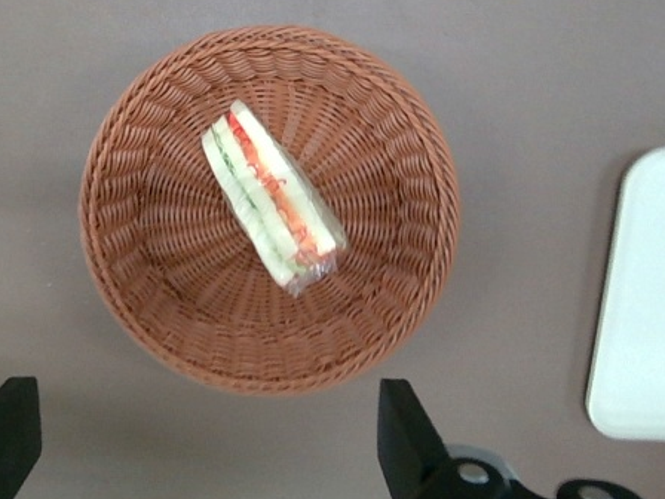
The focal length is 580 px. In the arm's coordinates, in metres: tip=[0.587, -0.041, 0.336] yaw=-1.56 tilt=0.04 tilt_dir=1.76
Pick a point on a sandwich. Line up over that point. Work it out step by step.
Sandwich: pixel (273, 199)
Where the gripper would land: (249, 219)
Gap right in the picture: about 0.017 m
Gap up in the picture: about 0.014 m
Picture right, in the arm's axes = (cos(yaw), sin(yaw)) = (cos(-1.56), sin(-1.56)) = (0.011, -1.000)
Picture up, in the arm's axes = (-sin(yaw), cos(yaw)) = (1.000, 0.011)
Move = gap right * picture right + gap up * picture up = 0.017 * (0.011, -1.000) + 0.014 * (1.000, 0.011) = (0.014, -0.017) m
Target = tip + move = (0.587, -0.041) + (0.014, -0.017) = (0.601, -0.058) m
Distance to move = sqrt(0.014^2 + (-0.017)^2) = 0.022 m
Already lined up (within 0.02 m)? 0.022 >= 0.02, so no
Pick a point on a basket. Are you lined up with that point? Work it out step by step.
Basket: pixel (135, 271)
Where the gripper would land: (249, 219)
Gap right in the picture: about -0.099 m
Gap up in the picture: about -0.059 m
Picture right, in the arm's axes = (cos(yaw), sin(yaw)) = (cos(-1.56), sin(-1.56)) = (0.011, -1.000)
Picture up, in the arm's axes = (-sin(yaw), cos(yaw)) = (1.000, 0.011)
Move = gap right * picture right + gap up * picture up = -0.099 * (0.011, -1.000) + (-0.059) * (1.000, 0.011) = (-0.060, 0.098) m
Target = tip + move = (0.587, -0.041) + (-0.060, 0.098) = (0.527, 0.057) m
Distance to move = sqrt((-0.060)^2 + 0.098^2) = 0.115 m
Lined up (within 0.02 m)? 0.115 >= 0.02, so no
